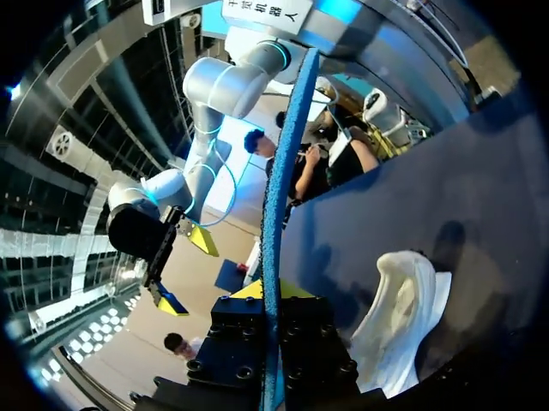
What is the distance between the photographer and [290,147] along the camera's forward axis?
2.67 inches

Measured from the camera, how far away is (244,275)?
1.745m

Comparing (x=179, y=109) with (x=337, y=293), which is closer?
(x=337, y=293)

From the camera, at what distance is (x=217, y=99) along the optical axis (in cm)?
33.7

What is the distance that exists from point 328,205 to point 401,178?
33.8cm

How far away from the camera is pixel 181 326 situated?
6.076 feet

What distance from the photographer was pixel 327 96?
200.7cm

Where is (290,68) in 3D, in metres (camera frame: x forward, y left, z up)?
(0.462, -0.057, 0.463)

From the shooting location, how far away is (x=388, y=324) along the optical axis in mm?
181

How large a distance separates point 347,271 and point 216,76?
54.4cm

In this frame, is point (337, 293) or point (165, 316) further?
point (165, 316)

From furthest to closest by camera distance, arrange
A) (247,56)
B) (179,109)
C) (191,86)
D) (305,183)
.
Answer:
(179,109) > (305,183) > (247,56) > (191,86)

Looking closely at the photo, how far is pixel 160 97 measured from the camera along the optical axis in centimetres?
359.3

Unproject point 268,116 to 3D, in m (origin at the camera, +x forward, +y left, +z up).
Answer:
(2.322, 0.057, 1.309)

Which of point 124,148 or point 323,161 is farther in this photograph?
point 124,148

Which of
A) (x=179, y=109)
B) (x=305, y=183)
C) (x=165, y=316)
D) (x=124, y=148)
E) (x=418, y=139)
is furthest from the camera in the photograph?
(x=179, y=109)

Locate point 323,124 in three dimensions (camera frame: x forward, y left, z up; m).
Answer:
(1.903, -0.596, 0.999)

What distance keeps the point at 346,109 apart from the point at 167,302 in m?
2.720

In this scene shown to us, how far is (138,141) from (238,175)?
4.264 m

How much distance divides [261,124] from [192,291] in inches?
98.51

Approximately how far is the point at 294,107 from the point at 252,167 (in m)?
2.036

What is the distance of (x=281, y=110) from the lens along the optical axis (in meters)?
2.393

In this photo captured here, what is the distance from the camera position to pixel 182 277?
7.131 feet
